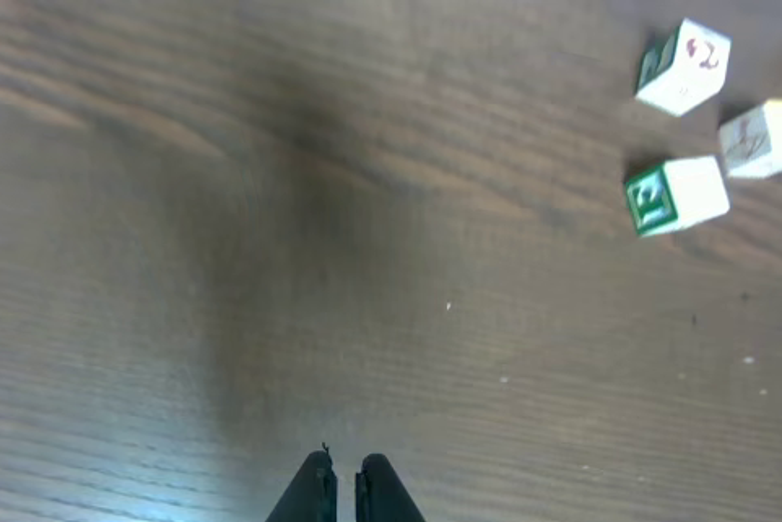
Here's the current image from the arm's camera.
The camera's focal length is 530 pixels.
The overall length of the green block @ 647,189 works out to 3.1 centimetres.
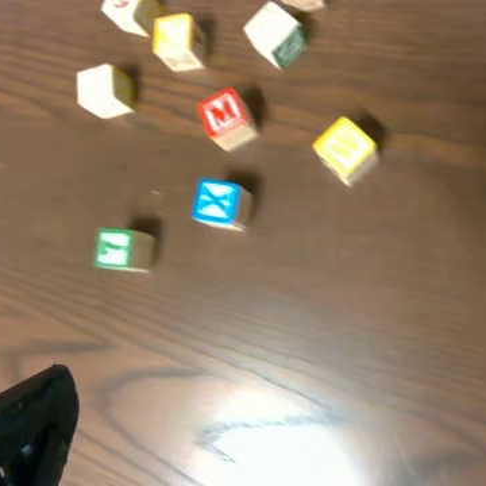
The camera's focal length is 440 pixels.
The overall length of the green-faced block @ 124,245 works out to 4.2 centimetres.
